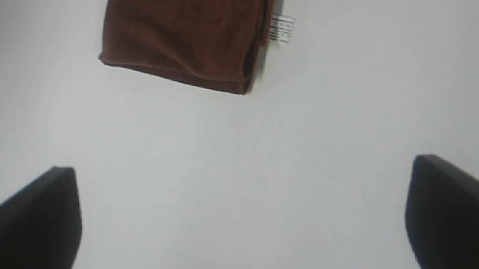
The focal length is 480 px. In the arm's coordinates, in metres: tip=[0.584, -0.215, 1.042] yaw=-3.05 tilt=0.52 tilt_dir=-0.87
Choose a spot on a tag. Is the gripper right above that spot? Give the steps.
Tag: at (283, 29)
Going straight down, the gripper lands at: (339, 127)
Gap right in the image ≈ -0.049 m
Gap up in the image ≈ 0.087 m
Image right, in the arm's axes = (cos(yaw), sin(yaw)) = (cos(-3.05), sin(-3.05)) = (-0.996, -0.091)
Image up, in the arm's axes = (-sin(yaw), cos(yaw)) = (0.091, -0.996)
Move = gap right × image right + gap up × image up = -0.049 × (-0.996, -0.091) + 0.087 × (0.091, -0.996) = (0.057, -0.082) m
New position = tip + move = (0.584, -0.215) + (0.057, -0.082) = (0.641, -0.297) m
Length of the move = √(0.057² + (-0.082)²) = 0.100 m
Lined up (within 0.02 m)? 0.100 ≥ 0.02, so no
